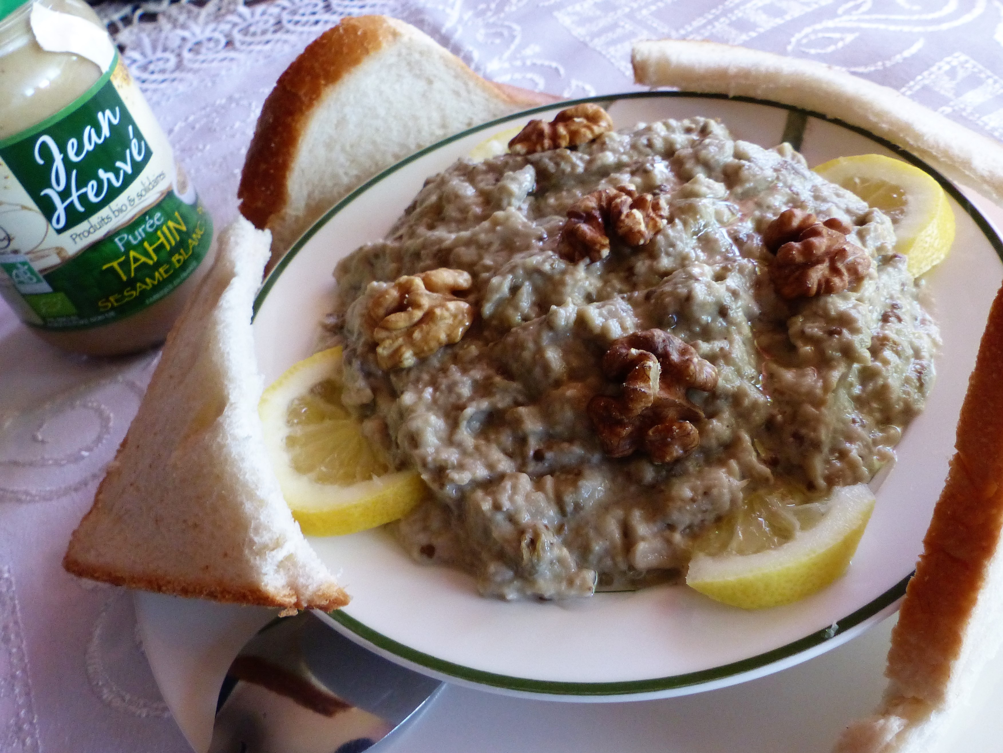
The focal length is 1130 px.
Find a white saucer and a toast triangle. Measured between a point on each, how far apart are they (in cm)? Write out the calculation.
White saucer: at (661, 614), depth ≈ 28.4 cm
Toast triangle: at (205, 465), depth ≈ 30.4 cm
Offset across the image ≈ 12.7 cm
Depth offset = 30.4 - 28.4 = 2.0 cm
Distance = sqrt(offset across the image^2 + depth offset^2) = sqrt(12.7^2 + 2.0^2) = 12.9 cm
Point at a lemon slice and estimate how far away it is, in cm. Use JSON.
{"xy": [330, 455], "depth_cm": 32.7}
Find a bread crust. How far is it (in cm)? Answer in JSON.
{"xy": [869, 115], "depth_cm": 37.9}
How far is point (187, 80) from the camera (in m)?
0.524
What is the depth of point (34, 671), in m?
0.333
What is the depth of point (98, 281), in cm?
38.3
